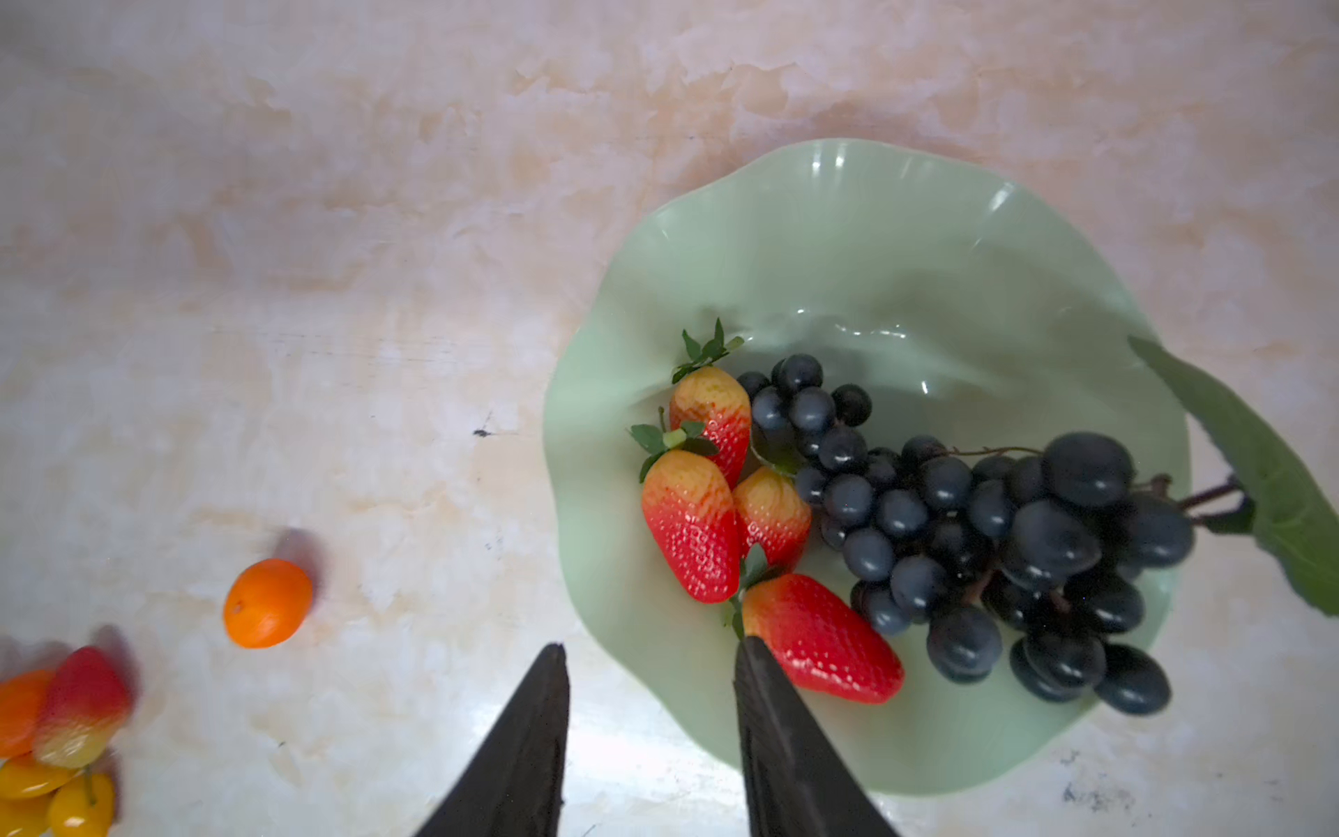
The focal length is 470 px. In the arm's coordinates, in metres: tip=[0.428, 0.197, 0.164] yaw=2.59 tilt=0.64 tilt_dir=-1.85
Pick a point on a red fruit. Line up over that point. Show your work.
Red fruit: pixel (834, 658)
Spot straight below the gripper: (693, 568)
Error right in the picture ≈ 0.051 m
Error up in the picture ≈ -0.026 m
Picture right, in the arm's axes = (cos(yaw), sin(yaw)) = (cos(2.59), sin(2.59)) = (-0.852, 0.524)
Picture up, in the arm's axes = (-sin(yaw), cos(yaw)) = (-0.524, -0.852)
Move = error right · picture right + error up · picture up = 0.051 · (-0.852, 0.524) + (-0.026) · (-0.524, -0.852) = (-0.030, 0.049) m
Goal = tip + move = (0.428, 0.197) + (-0.030, 0.049) = (0.398, 0.246) m
Distance to move = √((-0.030)² + 0.049²) = 0.057 m
Lined up already (within 0.02 m)? 0.057 ≥ 0.02, so no
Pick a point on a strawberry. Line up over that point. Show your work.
Strawberry: pixel (774, 513)
Spot straight below the gripper: (693, 568)
Error right in the picture ≈ 0.034 m
Error up in the picture ≈ 0.020 m
Picture right, in the arm's axes = (cos(yaw), sin(yaw)) = (cos(2.59), sin(2.59)) = (-0.852, 0.524)
Picture up, in the arm's axes = (-sin(yaw), cos(yaw)) = (-0.524, -0.852)
Move = error right · picture right + error up · picture up = 0.034 · (-0.852, 0.524) + 0.020 · (-0.524, -0.852) = (-0.039, 0.001) m
Goal = tip + move = (0.428, 0.197) + (-0.039, 0.001) = (0.389, 0.198) m
Distance to move = √((-0.039)² + 0.001²) = 0.039 m
Lined up already (within 0.02 m)? 0.039 ≥ 0.02, so no
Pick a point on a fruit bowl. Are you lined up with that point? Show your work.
Fruit bowl: pixel (862, 254)
Spot straight below the gripper: (693, 568)
Error right in the picture ≈ 0.074 m
Error up in the picture ≈ 0.123 m
Picture right, in the arm's axes = (cos(yaw), sin(yaw)) = (cos(2.59), sin(2.59)) = (-0.852, 0.524)
Picture up, in the arm's axes = (-sin(yaw), cos(yaw)) = (-0.524, -0.852)
Move = error right · picture right + error up · picture up = 0.074 · (-0.852, 0.524) + 0.123 · (-0.524, -0.852) = (-0.128, -0.066) m
Goal = tip + move = (0.428, 0.197) + (-0.128, -0.066) = (0.300, 0.131) m
Distance to move = √((-0.128)² + (-0.066)²) = 0.144 m
Lined up (within 0.02 m)? 0.144 ≥ 0.02, so no
